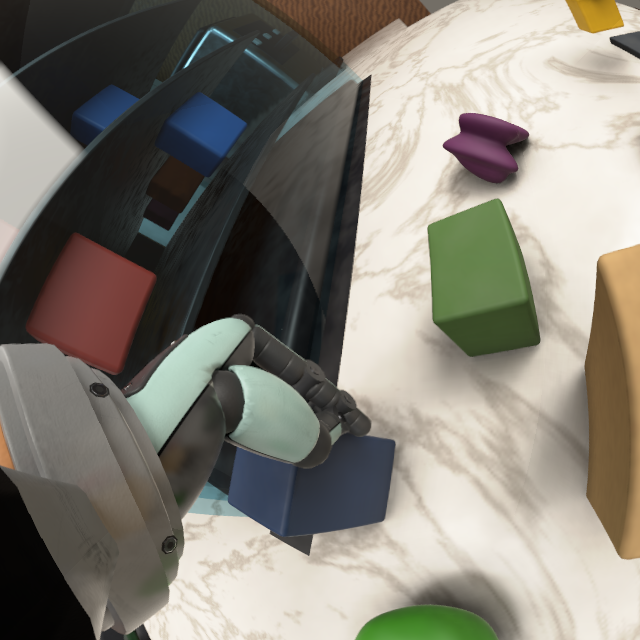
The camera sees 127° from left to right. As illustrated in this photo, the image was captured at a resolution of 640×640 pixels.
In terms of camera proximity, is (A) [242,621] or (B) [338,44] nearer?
(A) [242,621]

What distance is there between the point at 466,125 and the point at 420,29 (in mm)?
863

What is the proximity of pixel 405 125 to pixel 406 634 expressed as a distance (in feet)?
1.71

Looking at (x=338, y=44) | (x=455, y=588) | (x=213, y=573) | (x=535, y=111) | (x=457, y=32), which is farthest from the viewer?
(x=338, y=44)

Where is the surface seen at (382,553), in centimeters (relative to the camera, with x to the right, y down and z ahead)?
(4.2, 15.8, 14.6)

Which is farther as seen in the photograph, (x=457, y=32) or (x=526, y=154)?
(x=457, y=32)

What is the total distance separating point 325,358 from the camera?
272 millimetres

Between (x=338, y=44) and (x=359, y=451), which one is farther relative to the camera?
(x=338, y=44)

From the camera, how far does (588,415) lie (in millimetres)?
99

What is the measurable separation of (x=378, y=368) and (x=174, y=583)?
0.52 metres

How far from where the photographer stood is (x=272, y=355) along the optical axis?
121mm

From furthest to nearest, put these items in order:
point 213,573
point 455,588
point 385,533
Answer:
point 213,573
point 385,533
point 455,588

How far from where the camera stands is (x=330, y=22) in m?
1.18

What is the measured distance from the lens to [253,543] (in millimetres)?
231

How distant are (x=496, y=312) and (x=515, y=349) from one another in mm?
56

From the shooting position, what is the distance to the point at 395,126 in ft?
1.19

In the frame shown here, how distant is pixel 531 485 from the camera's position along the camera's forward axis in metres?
0.11

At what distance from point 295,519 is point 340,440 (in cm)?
4.9

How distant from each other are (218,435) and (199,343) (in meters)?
0.03

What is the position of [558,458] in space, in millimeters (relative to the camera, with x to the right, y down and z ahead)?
(126, 73, 102)

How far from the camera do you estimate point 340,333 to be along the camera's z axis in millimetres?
271

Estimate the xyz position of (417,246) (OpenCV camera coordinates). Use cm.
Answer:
(8.7, -6.6, 24.2)

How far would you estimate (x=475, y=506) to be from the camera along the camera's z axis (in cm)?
12.4
